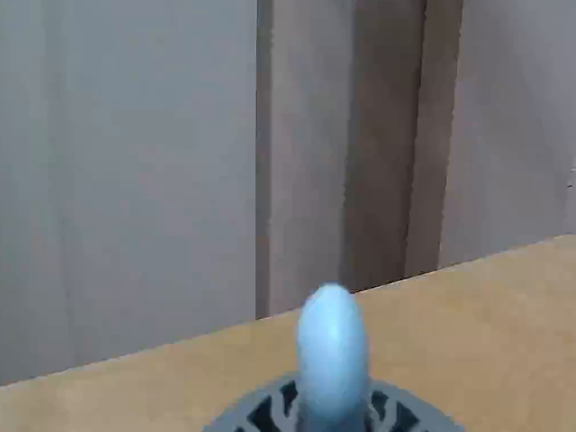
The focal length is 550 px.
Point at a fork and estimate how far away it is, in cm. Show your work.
Location: (330, 362)
Edge pixels: (297, 376), (368, 373)
Apparent size = sqrt((368 - 297)^2 + (376 - 373)^2) = 71 px
Actual size ≈ 1.3 cm
Distance = focal length * actual size / apparent size = 550 * 1.3 / 71 = 10.1 cm
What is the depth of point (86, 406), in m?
0.40
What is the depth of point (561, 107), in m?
2.38
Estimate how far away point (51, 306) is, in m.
1.48
